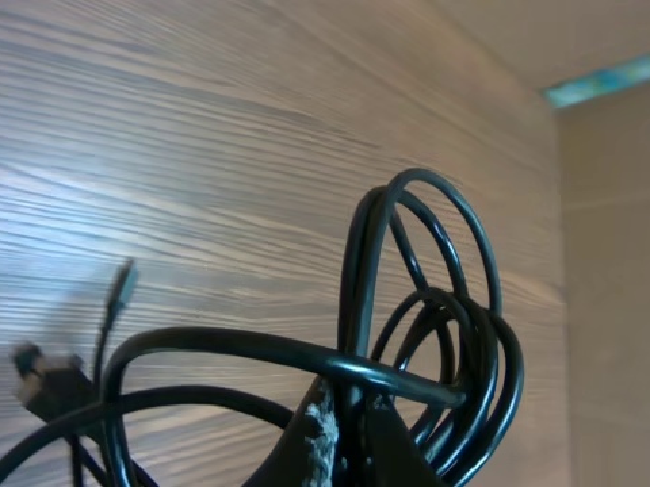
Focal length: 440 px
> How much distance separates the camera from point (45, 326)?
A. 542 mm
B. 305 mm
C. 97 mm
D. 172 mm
B
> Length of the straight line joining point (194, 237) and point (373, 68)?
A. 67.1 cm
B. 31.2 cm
B
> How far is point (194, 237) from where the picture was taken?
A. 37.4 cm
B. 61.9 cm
A
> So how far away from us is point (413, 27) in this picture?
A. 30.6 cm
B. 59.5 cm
B
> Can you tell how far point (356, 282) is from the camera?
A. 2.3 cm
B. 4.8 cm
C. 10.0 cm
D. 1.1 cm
C
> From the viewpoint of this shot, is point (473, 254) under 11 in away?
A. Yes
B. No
B
